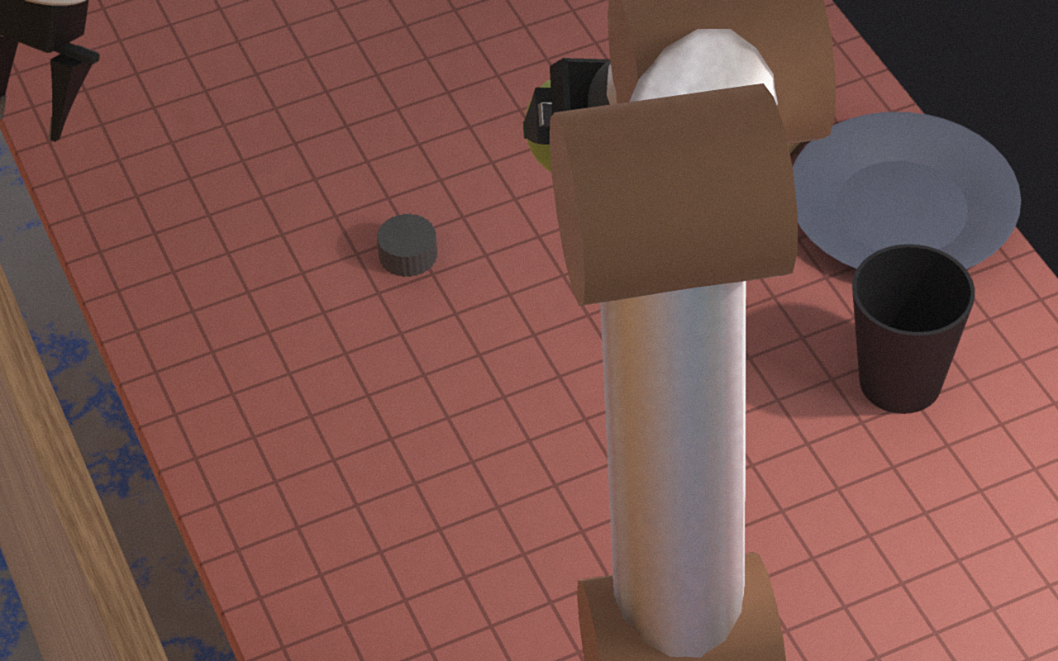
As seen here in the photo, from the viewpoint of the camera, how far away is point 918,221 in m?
1.882

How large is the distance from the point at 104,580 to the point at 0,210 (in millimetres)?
1800

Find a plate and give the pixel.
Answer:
[905,188]

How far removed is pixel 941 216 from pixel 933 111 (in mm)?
675

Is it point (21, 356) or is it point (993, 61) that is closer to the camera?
point (21, 356)

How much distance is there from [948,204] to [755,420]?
265 mm

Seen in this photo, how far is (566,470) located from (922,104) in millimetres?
966

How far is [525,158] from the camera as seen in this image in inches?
76.54

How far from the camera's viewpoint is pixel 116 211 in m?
1.918

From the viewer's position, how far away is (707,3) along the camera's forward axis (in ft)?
4.304

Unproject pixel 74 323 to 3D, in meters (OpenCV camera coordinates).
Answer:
(-0.510, -0.008, 2.720)

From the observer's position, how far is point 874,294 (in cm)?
175.2

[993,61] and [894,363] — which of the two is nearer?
[894,363]

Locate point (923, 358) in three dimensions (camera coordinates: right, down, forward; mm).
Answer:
(277, 19, 1702)

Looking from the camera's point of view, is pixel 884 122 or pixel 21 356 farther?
pixel 884 122

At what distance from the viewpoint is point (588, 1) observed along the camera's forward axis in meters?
2.064

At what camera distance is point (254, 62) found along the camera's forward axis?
2.026 m

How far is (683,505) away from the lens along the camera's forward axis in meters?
1.319
